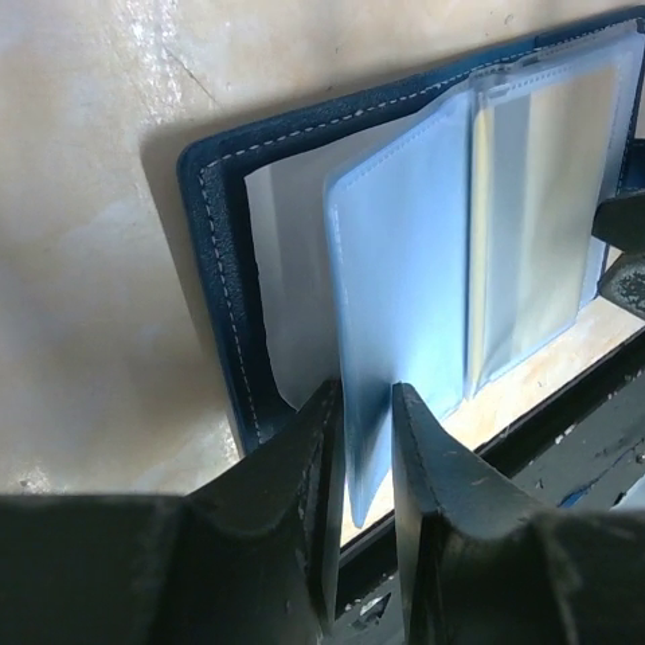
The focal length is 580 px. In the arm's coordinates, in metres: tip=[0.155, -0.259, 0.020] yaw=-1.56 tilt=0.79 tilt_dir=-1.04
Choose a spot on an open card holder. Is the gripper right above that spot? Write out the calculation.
Open card holder: at (405, 242)
Going straight down, the gripper lands at: (364, 397)
Error right in the image ≈ 0.009 m
Error up in the image ≈ 0.041 m
Image right, in the arm's axes = (cos(yaw), sin(yaw)) = (cos(-1.56), sin(-1.56)) = (0.011, -1.000)
Image up, in the arm's axes = (-sin(yaw), cos(yaw)) = (1.000, 0.011)
Move = error right × image right + error up × image up = 0.009 × (0.011, -1.000) + 0.041 × (1.000, 0.011) = (0.041, -0.009) m
Target = tip + move = (0.155, -0.259) + (0.041, -0.009) = (0.196, -0.268) m
Length of the move = √(0.041² + (-0.009)²) = 0.042 m
Lined up (within 0.02 m)? 0.042 ≥ 0.02, so no
